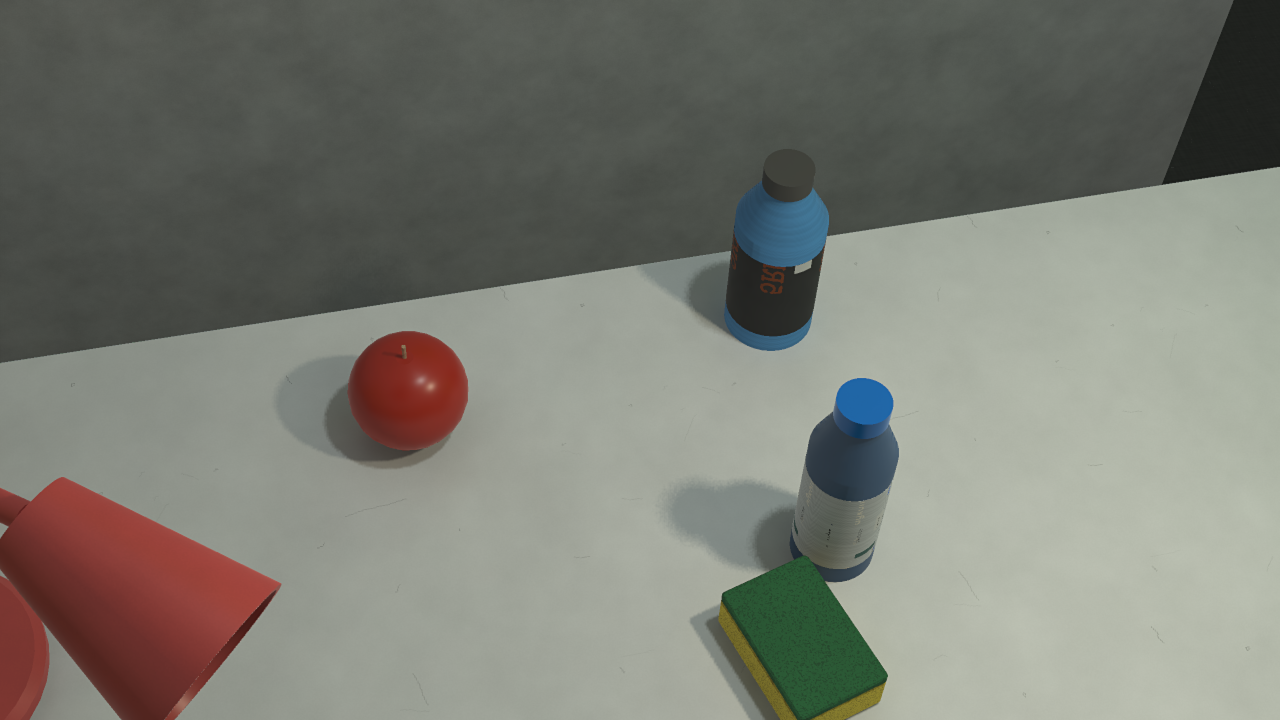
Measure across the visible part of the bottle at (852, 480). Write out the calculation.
Real size: about 4.8 cm
Endpoints: (803, 468), (889, 490)
Size in the image = sqrt((889 - 803)^2 + (490 - 468)^2) = 89 px
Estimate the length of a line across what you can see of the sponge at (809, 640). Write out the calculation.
Real size: about 6.1 cm
Endpoints: (754, 676), (848, 617)
Size in the image = sqrt((848 - 754)^2 + (676 - 617)^2) = 111 px
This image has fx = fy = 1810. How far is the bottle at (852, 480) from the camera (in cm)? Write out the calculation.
Depth = focal length * real size / size in the image = 1810 * 4.8 / 89 = 97.6 cm
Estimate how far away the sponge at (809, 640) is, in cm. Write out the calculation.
Depth = focal length * real size / size in the image = 1810 * 6.1 / 111 = 99.5 cm
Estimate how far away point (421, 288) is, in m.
1.70
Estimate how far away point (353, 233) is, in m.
1.62
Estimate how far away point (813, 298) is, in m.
1.12
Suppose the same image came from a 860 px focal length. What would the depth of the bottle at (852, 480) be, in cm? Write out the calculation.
Depth = focal length * real size / size in the image = 860 * 4.8 / 89 = 46.4 cm
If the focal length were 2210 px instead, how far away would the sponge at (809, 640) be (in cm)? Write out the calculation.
Depth = focal length * real size / size in the image = 2210 * 6.1 / 111 = 121.5 cm
